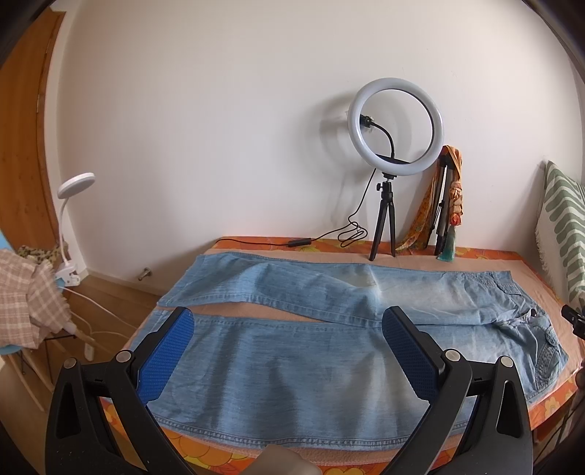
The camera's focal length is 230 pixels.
Input: How much is the distance from the surface at <277, 331> to the surface at <109, 331>? Roughly is fine.
Output: Roughly 913 mm
Input: Please report the distance between the lens and the surface at <123, 211>. Roughly is fine.
Output: Roughly 808 mm
Input: If I'm looking through this camera, how far away is the surface at <277, 331>? Roughly is fine.
Output: Roughly 368 mm
Input: Please report the distance between the lens and the surface at <109, 331>. Roughly is fine.
Output: Roughly 728 mm
Input: Checking: how far is the surface at <226, 250> from my camera right now? Roughly is fine.
Output: Roughly 661 mm
Input: Of the two, the surface at <360, 289> and the surface at <238, 65>, which one is farther back?
Output: The surface at <238, 65>
